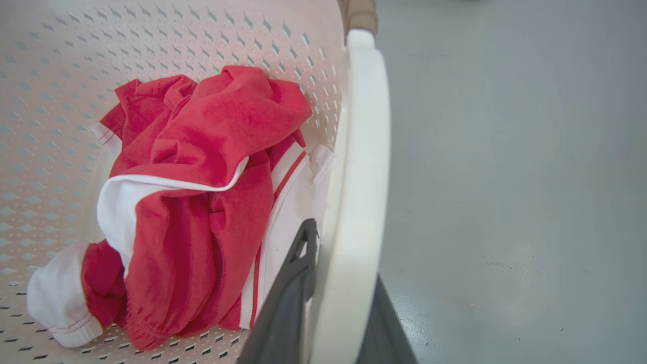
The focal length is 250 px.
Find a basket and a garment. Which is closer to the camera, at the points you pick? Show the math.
Basket: pixel (79, 46), depth ≈ 17.8 cm
Garment: pixel (153, 281), depth ≈ 14.6 cm
Comparison: 14.6 < 17.8
Closer: garment
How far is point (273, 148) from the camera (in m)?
0.178
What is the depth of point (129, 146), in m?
0.213
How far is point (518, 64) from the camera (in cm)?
21.8
